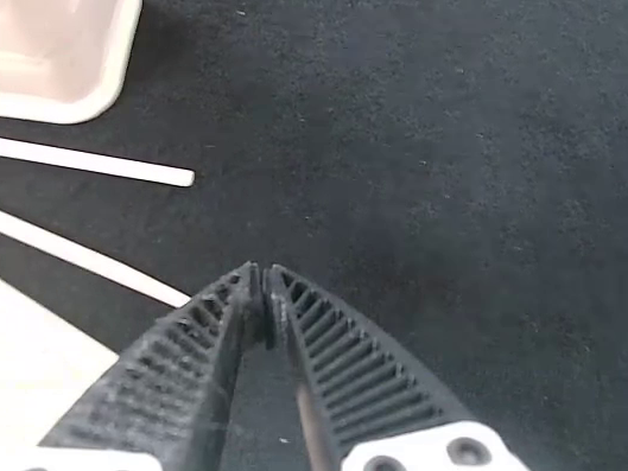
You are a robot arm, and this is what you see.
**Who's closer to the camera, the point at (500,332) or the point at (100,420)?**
The point at (100,420).

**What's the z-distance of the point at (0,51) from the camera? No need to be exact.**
Around 166 mm.

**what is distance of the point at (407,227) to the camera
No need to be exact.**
Around 194 mm.

